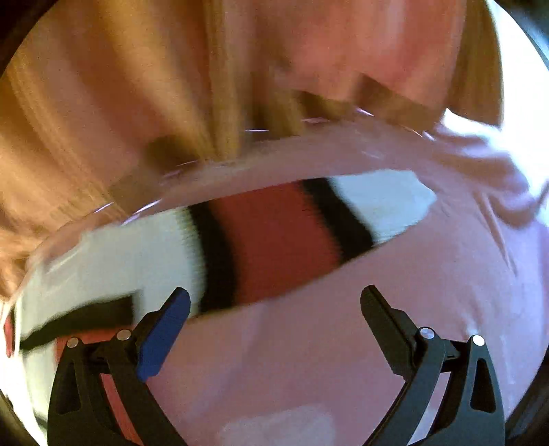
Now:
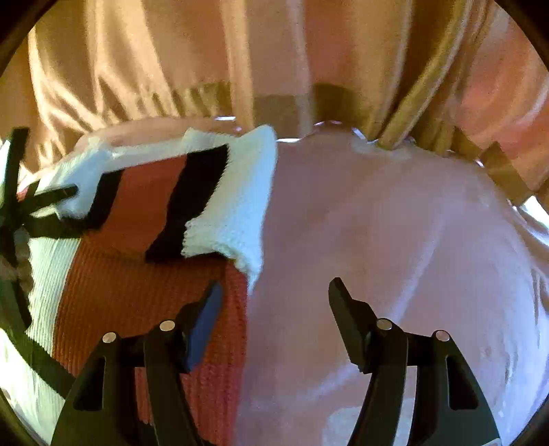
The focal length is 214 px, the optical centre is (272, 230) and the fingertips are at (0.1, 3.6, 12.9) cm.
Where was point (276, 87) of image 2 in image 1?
[111, 179]
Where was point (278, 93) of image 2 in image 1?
[115, 181]
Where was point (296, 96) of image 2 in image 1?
[132, 173]
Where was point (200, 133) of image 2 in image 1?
[91, 232]
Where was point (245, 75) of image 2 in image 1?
[95, 179]
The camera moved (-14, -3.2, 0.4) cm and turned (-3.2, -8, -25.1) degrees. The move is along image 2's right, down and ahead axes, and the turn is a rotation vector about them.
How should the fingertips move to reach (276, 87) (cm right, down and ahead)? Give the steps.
Same point in image 1: (111, 179)
Lens distortion: too large to triangulate
Depth ≈ 22.0 cm
Right of the camera ≈ 0.5 cm
Down from the camera ≈ -17.6 cm
From the fingertips = (right, down, depth) − fingertips = (0.5, -17.6, 22.0) − (0.1, 3.6, 12.9) = (0.4, -21.2, 9.1) cm
Would closing now pinch that exact spot? no
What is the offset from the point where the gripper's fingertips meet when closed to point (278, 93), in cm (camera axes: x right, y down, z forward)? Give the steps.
Same point in image 1: (115, 181)
Lens distortion: too large to triangulate
Depth ≈ 22.7 cm
Right of the camera ≈ 0.8 cm
Down from the camera ≈ -17.2 cm
From the fingertips = (right, down, depth) − fingertips = (0.8, -17.2, 22.7) − (0.1, 3.6, 12.9) = (0.7, -20.8, 9.8) cm
Would closing now pinch that exact spot? no
